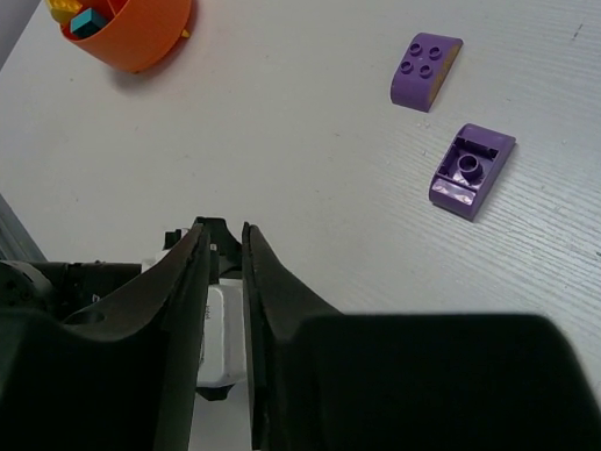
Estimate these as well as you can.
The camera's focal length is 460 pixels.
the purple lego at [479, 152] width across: 4 centimetres
